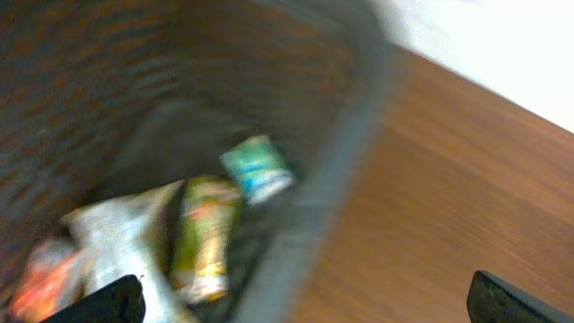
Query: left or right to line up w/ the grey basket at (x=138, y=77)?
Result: left
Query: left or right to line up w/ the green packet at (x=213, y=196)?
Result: left
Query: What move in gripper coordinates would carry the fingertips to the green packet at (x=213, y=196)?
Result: 10.9 cm left / 11.6 cm down / 25.8 cm forward
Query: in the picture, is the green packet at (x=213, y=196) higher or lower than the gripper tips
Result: higher
